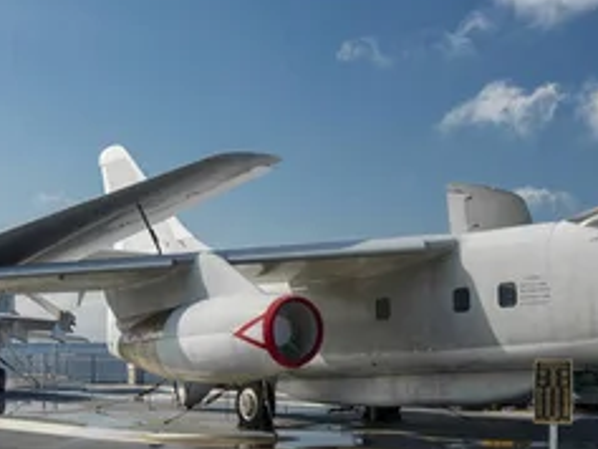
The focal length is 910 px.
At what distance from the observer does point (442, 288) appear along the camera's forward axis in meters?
15.1

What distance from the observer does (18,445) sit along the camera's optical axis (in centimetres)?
1526

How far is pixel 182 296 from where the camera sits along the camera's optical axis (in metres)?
17.2

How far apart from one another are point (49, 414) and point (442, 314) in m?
11.9

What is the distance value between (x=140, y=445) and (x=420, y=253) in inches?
216

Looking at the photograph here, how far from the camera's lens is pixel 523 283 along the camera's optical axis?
1373cm

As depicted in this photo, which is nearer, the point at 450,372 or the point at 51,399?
the point at 450,372

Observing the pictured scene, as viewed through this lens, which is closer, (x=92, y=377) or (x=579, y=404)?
(x=579, y=404)

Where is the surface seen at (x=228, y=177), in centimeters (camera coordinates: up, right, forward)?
(86, -129, 1804)

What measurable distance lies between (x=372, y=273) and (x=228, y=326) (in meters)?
2.77

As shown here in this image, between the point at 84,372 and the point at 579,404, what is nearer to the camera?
the point at 579,404

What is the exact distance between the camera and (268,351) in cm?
1471

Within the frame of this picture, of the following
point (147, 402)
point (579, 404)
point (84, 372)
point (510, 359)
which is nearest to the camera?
point (510, 359)

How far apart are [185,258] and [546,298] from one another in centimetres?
679

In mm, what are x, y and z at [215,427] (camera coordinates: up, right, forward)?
(-4216, -1680, 19108)

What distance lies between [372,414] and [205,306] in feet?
17.1

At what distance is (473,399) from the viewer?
14.6 m

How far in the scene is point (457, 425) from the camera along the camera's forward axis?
18.9m

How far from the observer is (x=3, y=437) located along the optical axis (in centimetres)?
1662

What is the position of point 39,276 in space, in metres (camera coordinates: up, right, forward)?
(-0.96, -4.51, 17.16)

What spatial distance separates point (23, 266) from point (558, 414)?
34.4 feet

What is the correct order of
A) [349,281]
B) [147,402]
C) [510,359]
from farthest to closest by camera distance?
[147,402]
[349,281]
[510,359]

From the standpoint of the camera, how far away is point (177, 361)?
16143 millimetres
